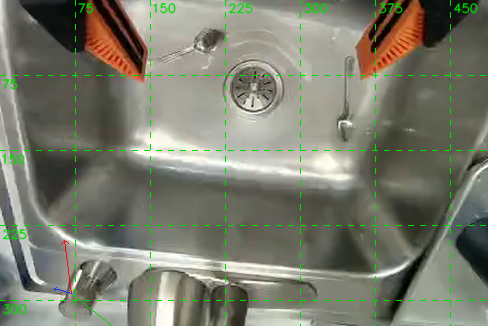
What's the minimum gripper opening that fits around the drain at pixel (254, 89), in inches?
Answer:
About 4.2 in.
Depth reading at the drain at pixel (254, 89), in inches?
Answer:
About 20.2 in.
